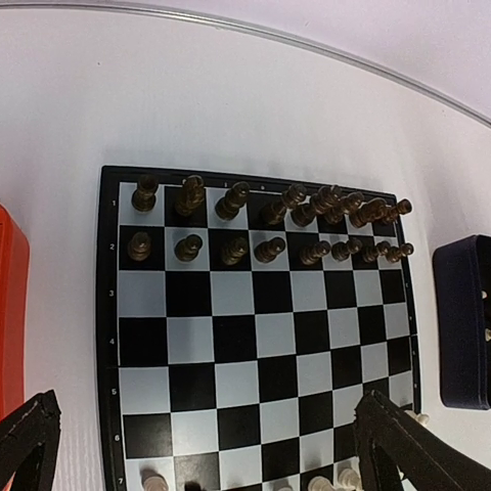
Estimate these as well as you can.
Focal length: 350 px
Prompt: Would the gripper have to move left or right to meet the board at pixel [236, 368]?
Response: right

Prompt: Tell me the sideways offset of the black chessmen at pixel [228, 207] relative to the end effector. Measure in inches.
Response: right by 0.5 inches

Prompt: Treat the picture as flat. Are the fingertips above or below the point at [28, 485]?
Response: above

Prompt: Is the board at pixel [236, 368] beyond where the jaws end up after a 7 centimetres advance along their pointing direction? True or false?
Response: true

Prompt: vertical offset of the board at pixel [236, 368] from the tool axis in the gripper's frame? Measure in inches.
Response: down by 3.6 inches

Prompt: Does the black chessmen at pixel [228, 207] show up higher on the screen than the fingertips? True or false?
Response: true

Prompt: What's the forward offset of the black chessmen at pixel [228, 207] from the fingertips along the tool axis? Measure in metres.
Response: 0.167 metres

